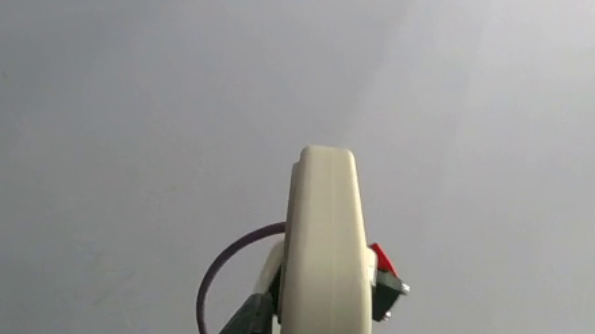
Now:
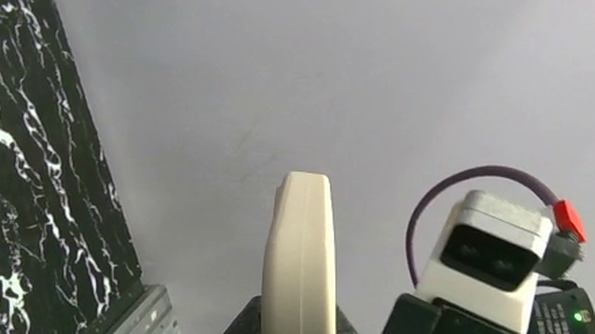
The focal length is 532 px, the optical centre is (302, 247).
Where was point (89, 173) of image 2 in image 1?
out of view
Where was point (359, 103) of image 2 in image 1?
[212, 213]
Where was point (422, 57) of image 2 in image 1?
[266, 167]
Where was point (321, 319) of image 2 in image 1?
moved
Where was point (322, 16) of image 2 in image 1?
[168, 136]
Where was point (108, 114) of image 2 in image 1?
out of view
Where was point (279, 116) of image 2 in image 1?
[132, 233]
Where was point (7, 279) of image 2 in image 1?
out of view
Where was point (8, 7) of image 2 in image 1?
out of view
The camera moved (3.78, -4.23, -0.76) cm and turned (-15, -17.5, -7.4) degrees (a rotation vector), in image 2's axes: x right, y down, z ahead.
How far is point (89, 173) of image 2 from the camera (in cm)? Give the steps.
Same point in image 1: out of view, so can't triangulate
Depth by eye: about 67.5 cm
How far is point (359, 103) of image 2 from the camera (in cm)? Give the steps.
Same point in image 1: (212, 213)
Lens distortion: small
Without the rotation = (212, 213) rotated by (15, 17.5, 7.4) degrees = (391, 66)
Parallax in y = 66 - 103 = -37 px
Pixels from centre = 66 - 247 = -181 px
Depth = (focal length * move down - pixels from centre * move ahead) / parallax = (532 * (-4.23) - (-181) * (-0.76)) / (-37) = (-2250.36 - 137.56) / (-37) = -2387.92 / (-37) = 64.5 cm
